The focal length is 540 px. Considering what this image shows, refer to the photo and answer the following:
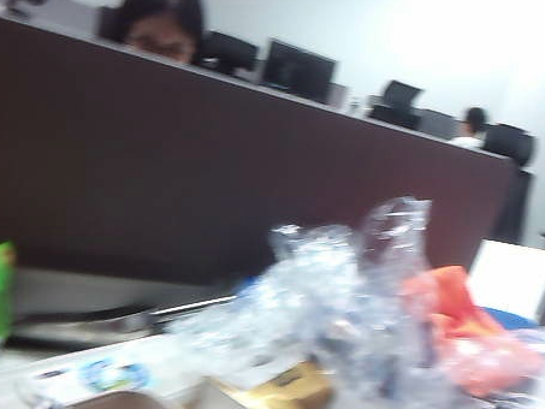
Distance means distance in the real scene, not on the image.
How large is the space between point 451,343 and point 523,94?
14.357 ft

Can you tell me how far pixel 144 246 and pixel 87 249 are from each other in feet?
0.237

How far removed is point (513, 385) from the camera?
26.01 inches

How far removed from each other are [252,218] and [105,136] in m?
0.226

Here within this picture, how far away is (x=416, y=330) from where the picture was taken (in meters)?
0.629

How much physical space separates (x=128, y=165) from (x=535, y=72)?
4.422 m

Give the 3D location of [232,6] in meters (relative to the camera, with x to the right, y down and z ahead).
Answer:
(-0.313, -1.592, 4.469)

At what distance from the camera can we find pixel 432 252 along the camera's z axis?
0.924 metres

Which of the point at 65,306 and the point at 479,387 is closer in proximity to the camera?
the point at 479,387

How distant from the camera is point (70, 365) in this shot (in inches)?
23.21

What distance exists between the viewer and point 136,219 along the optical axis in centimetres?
75.6

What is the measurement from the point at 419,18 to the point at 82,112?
427.8cm

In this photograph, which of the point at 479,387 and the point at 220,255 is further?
the point at 220,255

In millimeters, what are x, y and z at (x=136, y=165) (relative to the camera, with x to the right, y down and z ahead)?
(-174, -50, 727)

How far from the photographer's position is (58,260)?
75.0cm

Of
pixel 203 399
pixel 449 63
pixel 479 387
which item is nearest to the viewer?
pixel 203 399

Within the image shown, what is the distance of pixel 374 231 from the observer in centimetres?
64.0

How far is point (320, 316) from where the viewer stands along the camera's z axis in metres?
0.613

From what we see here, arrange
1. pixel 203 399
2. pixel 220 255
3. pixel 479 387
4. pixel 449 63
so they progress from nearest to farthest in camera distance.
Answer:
pixel 203 399
pixel 479 387
pixel 220 255
pixel 449 63

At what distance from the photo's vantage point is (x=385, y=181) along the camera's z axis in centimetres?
83.9

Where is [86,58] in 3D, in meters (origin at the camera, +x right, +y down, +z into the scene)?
(-0.215, -0.170, 0.663)

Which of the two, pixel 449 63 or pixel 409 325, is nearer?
pixel 409 325
